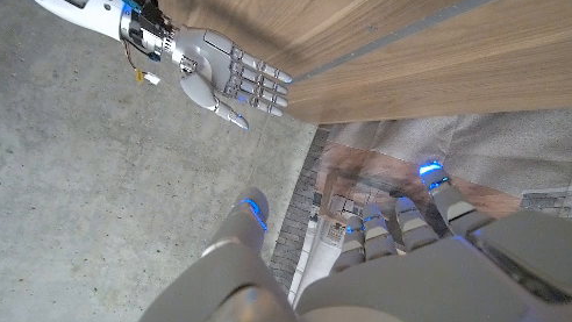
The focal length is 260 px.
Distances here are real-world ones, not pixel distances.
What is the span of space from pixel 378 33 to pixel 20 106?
0.866 m

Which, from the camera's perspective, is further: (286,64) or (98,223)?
(98,223)

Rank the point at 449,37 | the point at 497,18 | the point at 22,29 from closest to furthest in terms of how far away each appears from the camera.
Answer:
the point at 497,18
the point at 449,37
the point at 22,29

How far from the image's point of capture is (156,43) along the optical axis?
1.489 ft

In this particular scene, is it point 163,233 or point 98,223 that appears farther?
point 163,233

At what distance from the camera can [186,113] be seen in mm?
903

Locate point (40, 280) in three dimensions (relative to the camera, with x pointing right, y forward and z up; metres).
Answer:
(-0.663, 0.752, -0.305)

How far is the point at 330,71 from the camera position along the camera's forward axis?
59.6cm

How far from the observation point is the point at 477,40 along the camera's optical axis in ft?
1.120

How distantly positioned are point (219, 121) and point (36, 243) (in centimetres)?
58.1

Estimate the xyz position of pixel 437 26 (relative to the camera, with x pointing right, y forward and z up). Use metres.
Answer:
(0.208, 0.351, 0.168)

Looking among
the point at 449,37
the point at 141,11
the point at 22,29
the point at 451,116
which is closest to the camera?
the point at 449,37

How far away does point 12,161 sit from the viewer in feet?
2.402

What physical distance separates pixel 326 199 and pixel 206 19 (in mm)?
555

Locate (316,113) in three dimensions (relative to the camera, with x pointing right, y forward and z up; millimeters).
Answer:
(115, 931, 152)

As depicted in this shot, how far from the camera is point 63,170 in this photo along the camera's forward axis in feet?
2.528

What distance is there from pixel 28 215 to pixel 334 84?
85.1 cm

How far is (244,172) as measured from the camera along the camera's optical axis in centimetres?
99.7

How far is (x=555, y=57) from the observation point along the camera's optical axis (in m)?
0.313

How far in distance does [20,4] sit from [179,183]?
0.524 metres

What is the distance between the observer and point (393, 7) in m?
0.355

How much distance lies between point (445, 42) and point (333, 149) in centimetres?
57.2
